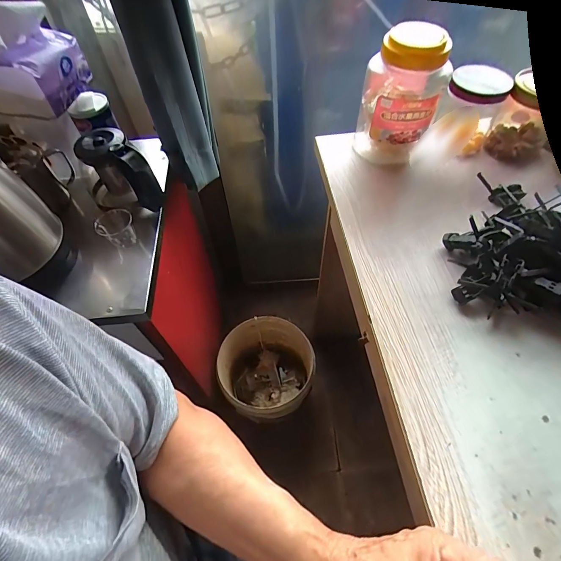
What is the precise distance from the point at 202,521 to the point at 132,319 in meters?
0.278

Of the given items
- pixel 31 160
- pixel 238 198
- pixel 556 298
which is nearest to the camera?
pixel 556 298

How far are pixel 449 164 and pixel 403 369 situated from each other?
1.225 ft

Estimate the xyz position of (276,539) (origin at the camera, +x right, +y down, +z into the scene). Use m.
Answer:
(-0.003, 0.197, 0.256)

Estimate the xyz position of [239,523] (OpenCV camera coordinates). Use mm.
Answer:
(-34, 200, 277)

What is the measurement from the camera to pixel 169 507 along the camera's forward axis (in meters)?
0.319

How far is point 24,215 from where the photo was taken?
1.457 feet

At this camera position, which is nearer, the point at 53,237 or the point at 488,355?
the point at 488,355

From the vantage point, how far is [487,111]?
0.545 meters

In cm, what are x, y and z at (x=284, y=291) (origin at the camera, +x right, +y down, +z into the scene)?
(1.7, 4.0, 125.3)

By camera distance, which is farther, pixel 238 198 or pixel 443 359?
pixel 238 198

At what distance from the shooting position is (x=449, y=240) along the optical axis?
0.435 meters

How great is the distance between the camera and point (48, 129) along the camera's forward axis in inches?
19.16

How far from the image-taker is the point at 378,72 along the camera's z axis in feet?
1.588

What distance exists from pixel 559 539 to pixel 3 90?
766mm

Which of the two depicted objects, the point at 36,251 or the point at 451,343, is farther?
the point at 36,251

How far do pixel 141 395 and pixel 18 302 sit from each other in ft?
0.468

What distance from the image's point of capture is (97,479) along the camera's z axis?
24.2cm

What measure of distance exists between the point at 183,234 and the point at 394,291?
54.1cm

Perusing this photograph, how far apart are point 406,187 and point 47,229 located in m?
0.548

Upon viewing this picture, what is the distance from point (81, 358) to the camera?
9.62 inches

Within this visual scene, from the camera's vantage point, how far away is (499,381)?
0.351m

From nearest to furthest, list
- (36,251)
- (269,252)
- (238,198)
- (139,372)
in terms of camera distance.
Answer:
(139,372), (36,251), (269,252), (238,198)
